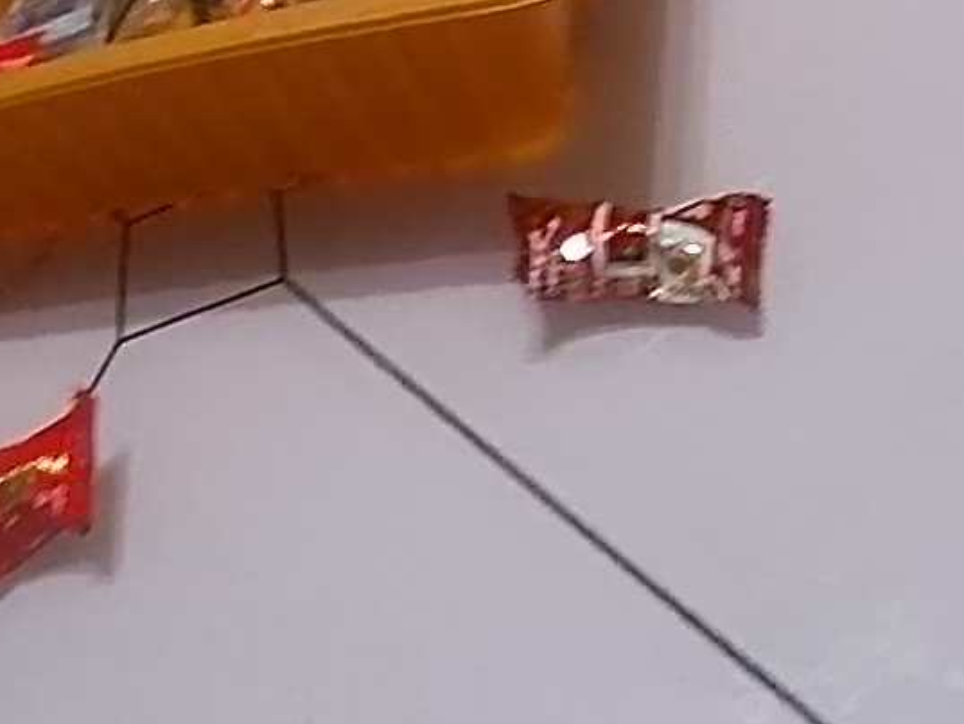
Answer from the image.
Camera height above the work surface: 21 centimetres
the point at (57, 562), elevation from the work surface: 0 centimetres
